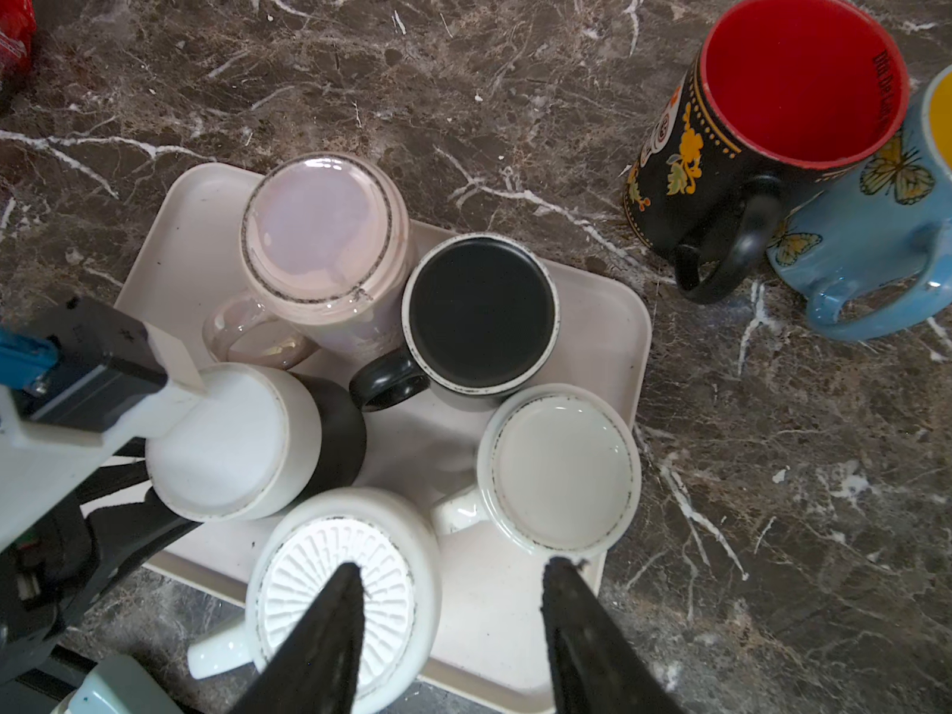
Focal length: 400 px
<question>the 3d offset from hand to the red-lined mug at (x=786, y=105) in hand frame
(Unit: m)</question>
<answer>right: 0.219, up: 0.106, forward: 0.235</answer>
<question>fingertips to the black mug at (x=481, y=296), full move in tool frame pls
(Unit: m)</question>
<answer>right: 0.016, up: 0.021, forward: 0.131</answer>
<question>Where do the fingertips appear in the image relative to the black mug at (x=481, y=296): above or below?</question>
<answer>below</answer>
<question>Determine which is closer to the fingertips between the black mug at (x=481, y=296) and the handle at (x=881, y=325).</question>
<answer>black mug</answer>
